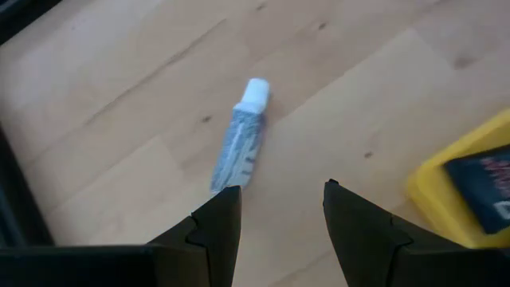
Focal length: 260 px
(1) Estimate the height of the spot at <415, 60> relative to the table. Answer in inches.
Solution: Its height is 0 inches.
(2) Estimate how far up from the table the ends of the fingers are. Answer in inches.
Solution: The drop is 3 inches.
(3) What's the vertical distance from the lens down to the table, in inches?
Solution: It's 7 inches up.
